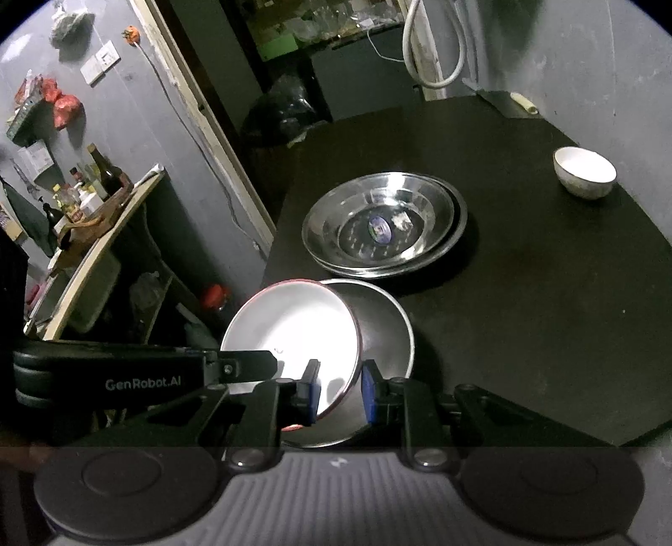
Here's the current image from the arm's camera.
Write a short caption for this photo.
A gripper works among bowls and metal dishes at a dark kitchen table.
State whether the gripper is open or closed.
The gripper is open, with a gap between its two fingers.
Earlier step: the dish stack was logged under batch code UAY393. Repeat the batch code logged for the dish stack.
UAY393
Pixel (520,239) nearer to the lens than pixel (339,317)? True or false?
false
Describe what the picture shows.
A gripper reaches toward a white bowl and a metal bowl beside a dark tabletop that holds shiny metal dishes, a small white bowl and a cleaver, with a cluttered shelf of bottles to the left.
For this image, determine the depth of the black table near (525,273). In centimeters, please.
About 24.9 centimeters from the camera.
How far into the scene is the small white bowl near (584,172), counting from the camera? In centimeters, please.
About 27.1 centimeters.
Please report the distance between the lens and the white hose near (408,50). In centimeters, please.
It's about 58.9 centimeters away.
